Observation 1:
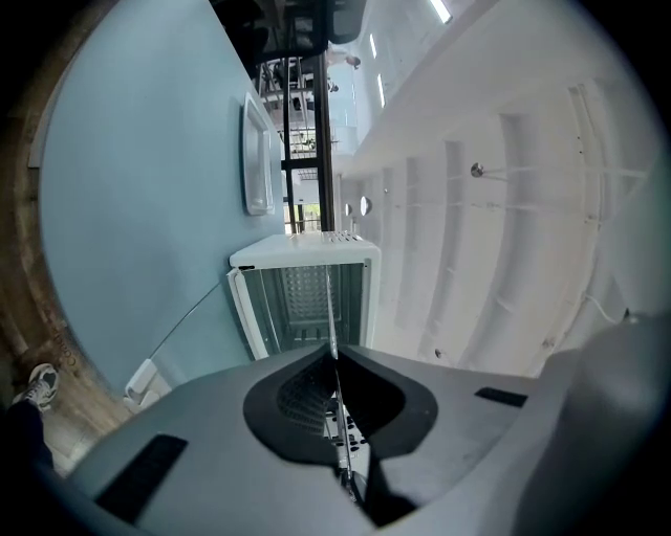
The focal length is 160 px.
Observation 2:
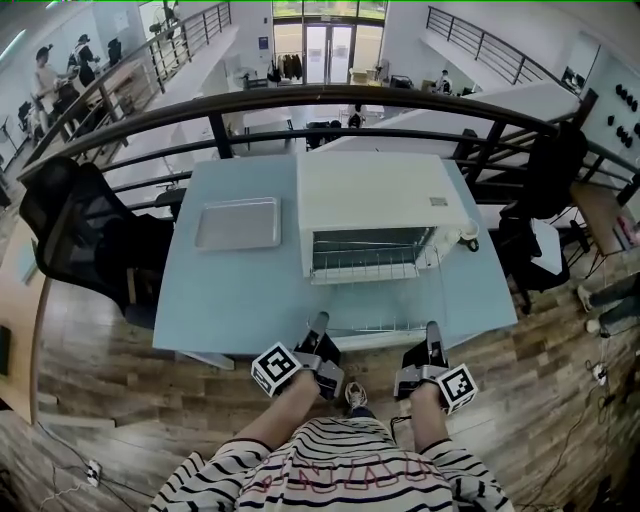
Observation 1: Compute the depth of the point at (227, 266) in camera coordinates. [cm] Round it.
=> 26
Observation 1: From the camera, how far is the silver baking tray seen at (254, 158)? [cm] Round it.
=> 37
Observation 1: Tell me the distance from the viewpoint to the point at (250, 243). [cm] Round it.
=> 37
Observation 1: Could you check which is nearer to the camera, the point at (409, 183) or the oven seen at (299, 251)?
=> oven seen at (299, 251)
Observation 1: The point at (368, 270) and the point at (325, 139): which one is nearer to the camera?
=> point at (368, 270)
